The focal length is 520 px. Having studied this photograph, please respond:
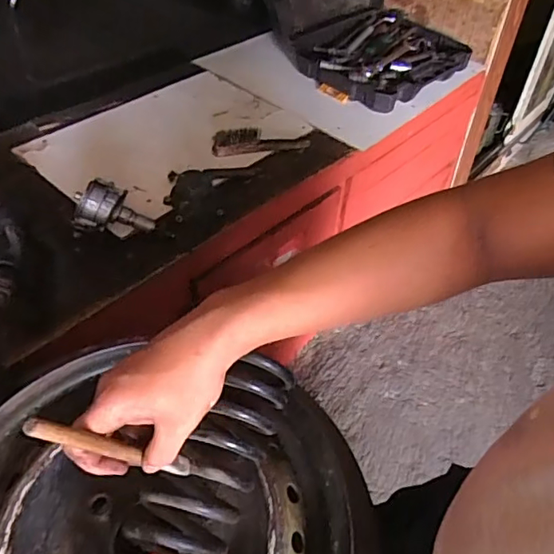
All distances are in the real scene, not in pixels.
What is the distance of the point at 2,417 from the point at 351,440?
3.303 ft

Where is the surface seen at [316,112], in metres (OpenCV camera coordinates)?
(0.103, -0.415, 1.264)

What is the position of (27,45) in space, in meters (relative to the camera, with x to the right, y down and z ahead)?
(-0.497, -0.469, 1.063)

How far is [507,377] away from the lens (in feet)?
4.998

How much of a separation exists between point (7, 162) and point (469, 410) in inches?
51.25

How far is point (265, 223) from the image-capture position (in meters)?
1.037

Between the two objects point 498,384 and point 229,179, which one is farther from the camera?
point 498,384

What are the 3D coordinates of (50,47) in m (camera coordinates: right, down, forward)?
(-0.484, -0.500, 1.137)

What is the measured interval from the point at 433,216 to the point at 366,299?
0.081 metres

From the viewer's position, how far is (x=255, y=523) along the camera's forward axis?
1.708 feet

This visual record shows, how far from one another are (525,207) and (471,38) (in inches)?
48.97

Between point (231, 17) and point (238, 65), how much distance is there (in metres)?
0.137

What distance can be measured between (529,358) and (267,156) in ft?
3.493

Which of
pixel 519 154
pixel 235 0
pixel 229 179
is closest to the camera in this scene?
pixel 229 179

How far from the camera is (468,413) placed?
4.716 feet

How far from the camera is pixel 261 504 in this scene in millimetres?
526

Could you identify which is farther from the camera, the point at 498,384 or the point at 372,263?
the point at 498,384

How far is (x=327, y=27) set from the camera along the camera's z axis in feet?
4.476

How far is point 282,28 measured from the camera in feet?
4.429

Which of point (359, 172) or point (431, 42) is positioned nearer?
point (359, 172)

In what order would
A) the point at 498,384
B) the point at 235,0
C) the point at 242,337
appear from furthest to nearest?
the point at 498,384 → the point at 235,0 → the point at 242,337

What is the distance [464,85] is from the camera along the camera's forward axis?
1.379 metres

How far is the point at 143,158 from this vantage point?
1.095 m
